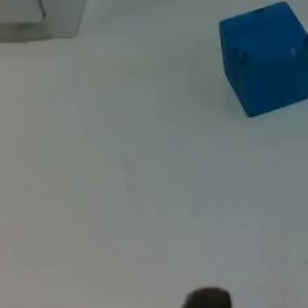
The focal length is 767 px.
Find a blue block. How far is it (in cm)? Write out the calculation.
Pixel: (268, 58)
Edge pixels: (253, 11), (285, 107)
Size in pixels = sqrt((285 - 253)^2 + (107 - 11)^2) = 101 px
Physical size: about 6.8 cm
Distance from the camera = focal length * physical size / size in pixels = 767 * 6.8 / 101 = 51.6 cm
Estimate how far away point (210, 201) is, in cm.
47.8
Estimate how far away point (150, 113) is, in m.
0.528
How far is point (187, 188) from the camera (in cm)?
48.4
